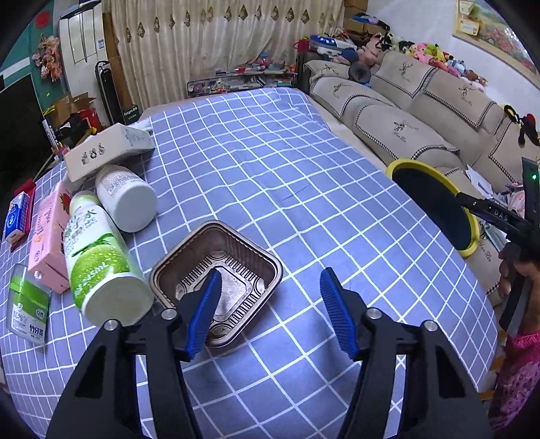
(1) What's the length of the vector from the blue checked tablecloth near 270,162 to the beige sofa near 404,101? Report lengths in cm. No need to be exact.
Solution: approx. 190 cm
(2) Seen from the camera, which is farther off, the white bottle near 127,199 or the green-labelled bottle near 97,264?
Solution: the white bottle
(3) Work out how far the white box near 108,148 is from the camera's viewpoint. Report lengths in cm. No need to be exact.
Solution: approx. 14 cm
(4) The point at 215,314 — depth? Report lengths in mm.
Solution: approx. 131 mm
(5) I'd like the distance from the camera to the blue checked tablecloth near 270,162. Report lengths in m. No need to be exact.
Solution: approx. 0.24 m
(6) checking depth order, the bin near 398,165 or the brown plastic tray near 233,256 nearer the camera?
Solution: the brown plastic tray
